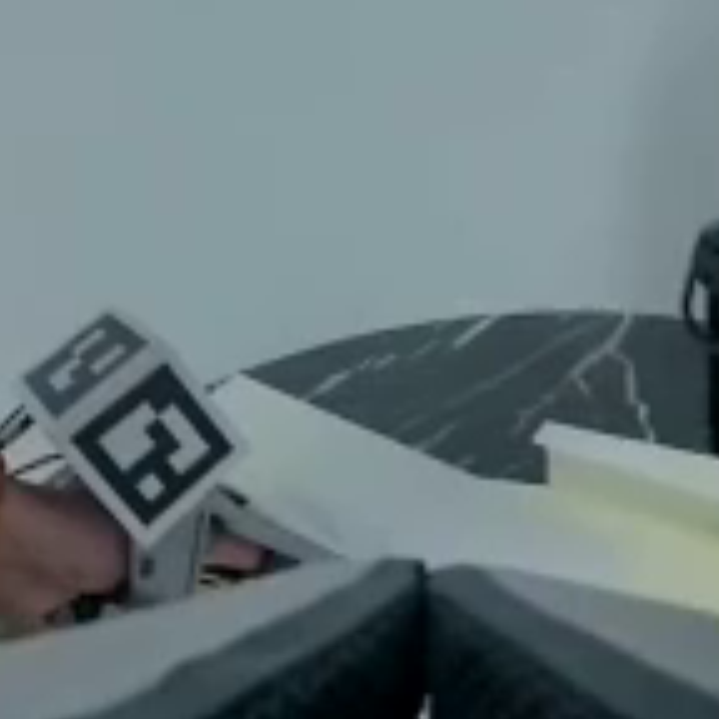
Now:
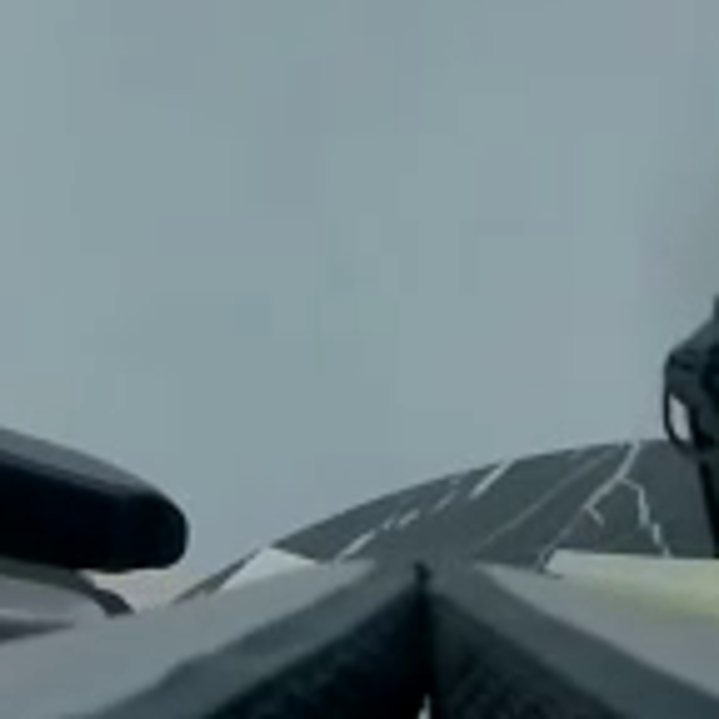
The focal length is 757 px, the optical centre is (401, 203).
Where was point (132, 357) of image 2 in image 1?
[114, 163]
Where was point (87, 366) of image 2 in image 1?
[67, 169]
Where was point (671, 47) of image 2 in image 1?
out of view
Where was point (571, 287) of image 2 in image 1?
[580, 145]
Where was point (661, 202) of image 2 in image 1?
[691, 70]
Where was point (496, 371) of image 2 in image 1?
[487, 220]
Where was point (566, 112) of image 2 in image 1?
out of view
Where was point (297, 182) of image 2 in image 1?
out of view
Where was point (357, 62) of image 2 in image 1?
out of view
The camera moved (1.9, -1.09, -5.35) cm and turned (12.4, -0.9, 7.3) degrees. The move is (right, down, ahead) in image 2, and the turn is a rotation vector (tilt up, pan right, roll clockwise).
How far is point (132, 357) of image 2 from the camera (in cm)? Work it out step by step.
In image 1: (114, 163)
Lens distortion: too large to triangulate
Estimated depth ≈ 129.3 cm
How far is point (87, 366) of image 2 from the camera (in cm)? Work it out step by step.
In image 1: (67, 169)
Lens distortion: too large to triangulate
Estimated depth ≈ 125.0 cm
